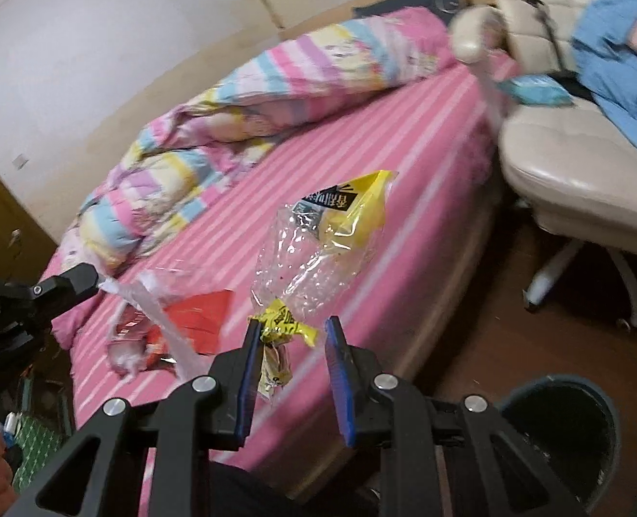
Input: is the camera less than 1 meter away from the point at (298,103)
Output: Yes
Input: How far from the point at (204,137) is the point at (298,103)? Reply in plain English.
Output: I'd say 0.298 meters.
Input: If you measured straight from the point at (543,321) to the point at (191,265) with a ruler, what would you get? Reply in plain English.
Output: 0.916 meters
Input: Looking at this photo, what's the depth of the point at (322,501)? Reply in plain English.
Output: About 0.581 meters.
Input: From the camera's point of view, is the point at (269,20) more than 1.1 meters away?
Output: Yes
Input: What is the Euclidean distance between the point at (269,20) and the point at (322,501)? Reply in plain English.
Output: Straight line: 2.611 meters.
